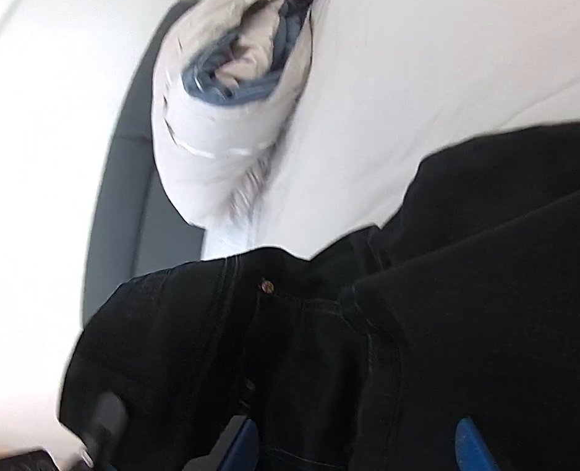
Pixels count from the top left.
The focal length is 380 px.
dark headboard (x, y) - (126, 190)
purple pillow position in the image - Not visible.
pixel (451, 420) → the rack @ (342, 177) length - Not visible.
